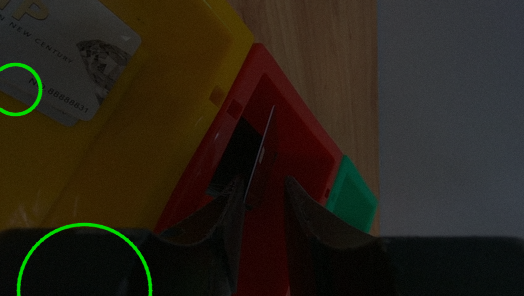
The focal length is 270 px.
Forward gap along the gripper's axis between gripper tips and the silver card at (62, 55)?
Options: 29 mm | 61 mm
29 mm
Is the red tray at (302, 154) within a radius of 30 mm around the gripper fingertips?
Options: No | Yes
No
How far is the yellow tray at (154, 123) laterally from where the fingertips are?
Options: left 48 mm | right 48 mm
left 48 mm
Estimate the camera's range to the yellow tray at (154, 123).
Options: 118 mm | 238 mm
118 mm
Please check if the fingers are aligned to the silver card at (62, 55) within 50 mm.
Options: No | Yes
No
